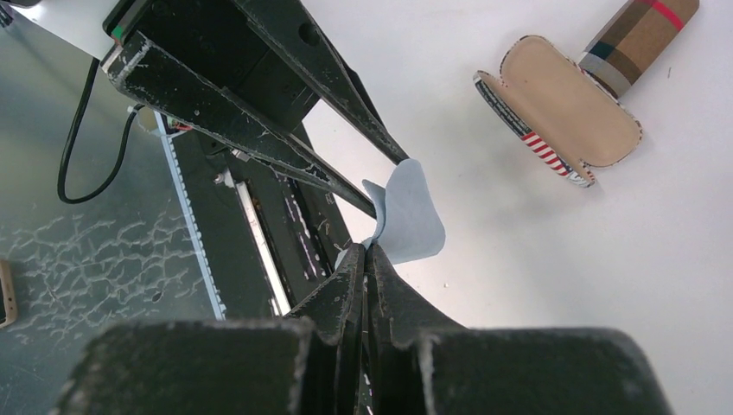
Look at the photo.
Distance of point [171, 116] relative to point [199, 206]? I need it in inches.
12.3
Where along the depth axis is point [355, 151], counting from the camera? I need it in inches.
16.6
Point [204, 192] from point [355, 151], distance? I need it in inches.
7.2
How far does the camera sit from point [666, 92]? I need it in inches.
15.4
